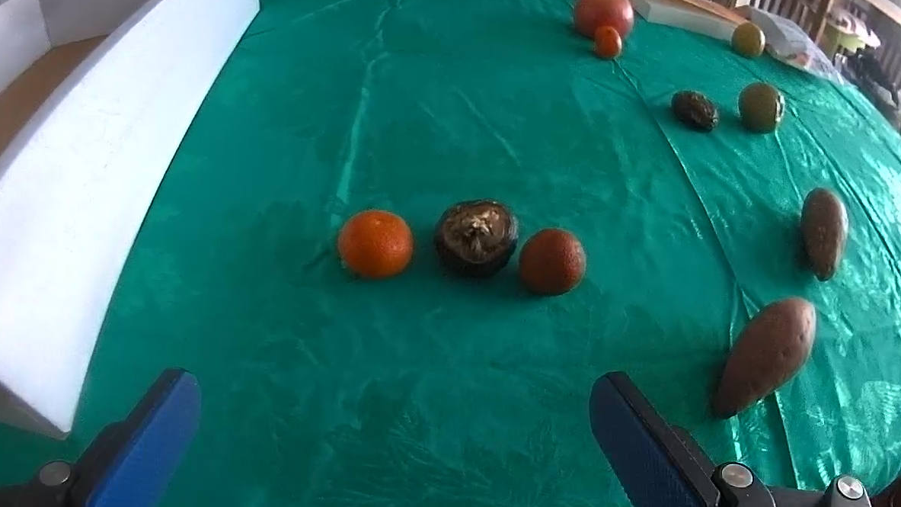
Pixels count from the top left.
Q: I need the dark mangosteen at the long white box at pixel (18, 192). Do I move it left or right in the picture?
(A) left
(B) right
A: A
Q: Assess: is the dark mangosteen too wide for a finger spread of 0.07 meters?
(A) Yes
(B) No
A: B
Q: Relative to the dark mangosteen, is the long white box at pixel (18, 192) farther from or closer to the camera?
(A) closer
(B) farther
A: A
